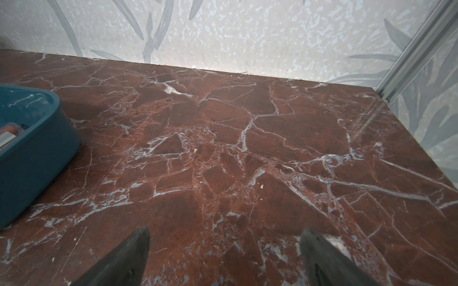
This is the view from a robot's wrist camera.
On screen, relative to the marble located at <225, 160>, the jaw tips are lower.
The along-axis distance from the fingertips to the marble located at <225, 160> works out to 5.1 inches.
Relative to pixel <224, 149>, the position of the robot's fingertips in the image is lower.
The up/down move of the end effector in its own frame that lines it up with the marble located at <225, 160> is 1.2 inches down.
